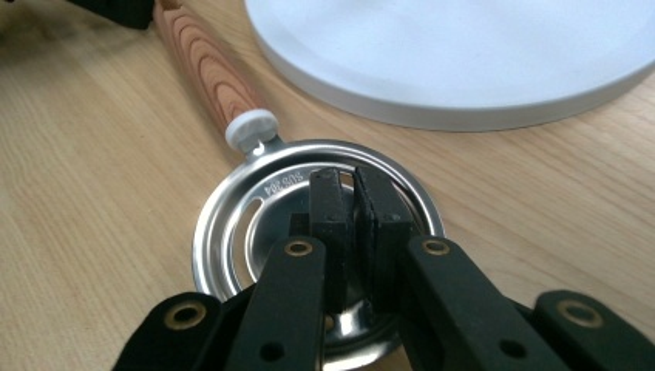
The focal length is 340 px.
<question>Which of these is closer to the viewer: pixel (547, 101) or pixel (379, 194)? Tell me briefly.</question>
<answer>Pixel (379, 194) is nearer the lens.</answer>
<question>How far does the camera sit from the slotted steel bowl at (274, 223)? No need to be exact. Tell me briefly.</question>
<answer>10 cm.</answer>
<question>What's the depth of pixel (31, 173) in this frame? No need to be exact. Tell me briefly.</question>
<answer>About 14 cm.</answer>
